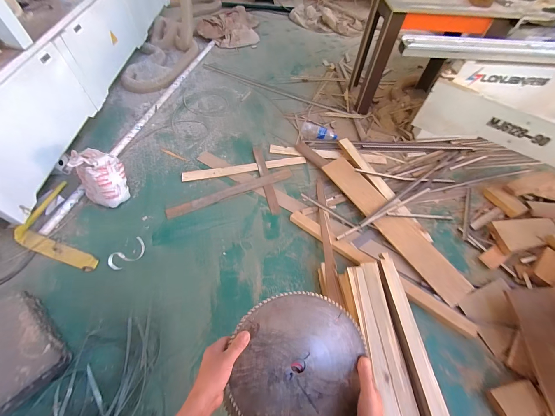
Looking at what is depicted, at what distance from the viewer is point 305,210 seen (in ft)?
5.510

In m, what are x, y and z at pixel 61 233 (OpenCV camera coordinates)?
(-1.298, 0.155, 1.466)

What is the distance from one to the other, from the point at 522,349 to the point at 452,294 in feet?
1.161

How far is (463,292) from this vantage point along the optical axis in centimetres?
141.2

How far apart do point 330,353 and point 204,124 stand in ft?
6.781

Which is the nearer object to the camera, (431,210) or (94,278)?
(94,278)

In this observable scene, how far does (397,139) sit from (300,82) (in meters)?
1.162

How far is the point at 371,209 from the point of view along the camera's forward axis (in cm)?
164.0

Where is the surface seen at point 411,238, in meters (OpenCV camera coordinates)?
(0.855, 0.196, 1.555)

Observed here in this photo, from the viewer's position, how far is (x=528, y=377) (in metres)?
1.185

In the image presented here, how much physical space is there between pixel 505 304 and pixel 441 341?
396 millimetres

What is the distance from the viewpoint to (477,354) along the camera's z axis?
49.44 inches

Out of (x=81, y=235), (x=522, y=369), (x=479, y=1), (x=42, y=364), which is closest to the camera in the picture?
(x=42, y=364)

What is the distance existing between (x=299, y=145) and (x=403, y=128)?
99.9 centimetres

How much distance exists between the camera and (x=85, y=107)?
5.824 feet

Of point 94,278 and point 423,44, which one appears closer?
point 94,278

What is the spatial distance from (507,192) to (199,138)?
7.911 ft

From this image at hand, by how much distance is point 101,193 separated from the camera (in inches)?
58.75

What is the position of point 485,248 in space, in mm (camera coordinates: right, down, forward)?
(1338, 259, 1574)

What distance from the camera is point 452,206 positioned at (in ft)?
5.798

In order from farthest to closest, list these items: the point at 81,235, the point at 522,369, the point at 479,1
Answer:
the point at 479,1 → the point at 81,235 → the point at 522,369

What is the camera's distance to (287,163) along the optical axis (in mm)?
1926
